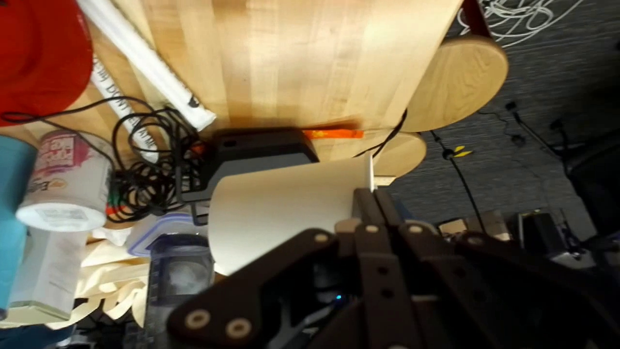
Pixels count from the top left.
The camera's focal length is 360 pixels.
Give me the range from the camera to the cup at (286, 208). (in inches) Digits only.
6.7
Estimate the distance from the camera to the spot at pixel (83, 207). (in inches) Digits only.
14.1
How far from the camera would you say the spot at pixel (341, 180) is? (in inches) Digits only.
6.7
What's the distance to the spot at pixel (120, 80) from the camera position? (in inches) Digits only.
12.8
Which of the spot at pixel (546, 196) and the spot at pixel (155, 96) is at the greater distance from the camera?
spot at pixel (546, 196)
How far off is the spot at pixel (187, 76) from whoever took this picture? (in inches) Digits only.
13.2
Any idea how far the cup at (286, 208) is from the spot at pixel (546, 196)? (in inches) Digits only.
150.2
Check whether the distance from the camera to the spot at pixel (566, 113) exceeds 39 inches.
Yes.
